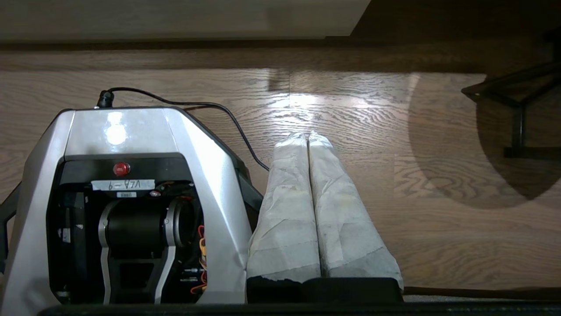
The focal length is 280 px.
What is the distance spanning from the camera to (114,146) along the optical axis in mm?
555

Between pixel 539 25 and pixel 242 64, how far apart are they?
2.760 feet

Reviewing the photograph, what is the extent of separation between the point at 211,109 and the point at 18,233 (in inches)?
19.90

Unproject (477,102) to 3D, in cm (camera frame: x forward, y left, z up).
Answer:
(79.0, -55.1, 16.5)

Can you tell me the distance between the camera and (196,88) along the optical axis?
2.614ft

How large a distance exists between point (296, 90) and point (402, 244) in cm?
53.7

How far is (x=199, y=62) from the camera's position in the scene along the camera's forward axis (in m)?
0.793

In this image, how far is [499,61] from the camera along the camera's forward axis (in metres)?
0.784

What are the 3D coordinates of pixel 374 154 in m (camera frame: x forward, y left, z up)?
(0.798, -0.258, 0.015)

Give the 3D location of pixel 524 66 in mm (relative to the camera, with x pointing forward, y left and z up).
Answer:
(783, -680, 264)

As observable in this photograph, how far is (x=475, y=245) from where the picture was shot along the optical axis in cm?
81.3

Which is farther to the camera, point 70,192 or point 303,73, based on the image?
point 303,73

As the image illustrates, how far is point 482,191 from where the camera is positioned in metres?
0.804

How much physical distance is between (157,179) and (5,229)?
368mm

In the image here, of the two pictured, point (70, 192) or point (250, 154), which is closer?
point (70, 192)

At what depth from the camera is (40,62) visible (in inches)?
31.39

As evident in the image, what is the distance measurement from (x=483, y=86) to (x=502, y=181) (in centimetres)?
28.6

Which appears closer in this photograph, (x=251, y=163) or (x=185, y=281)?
(x=185, y=281)

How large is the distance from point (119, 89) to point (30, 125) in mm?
288

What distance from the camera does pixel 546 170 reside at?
2.635 ft

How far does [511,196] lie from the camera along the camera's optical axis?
806 millimetres
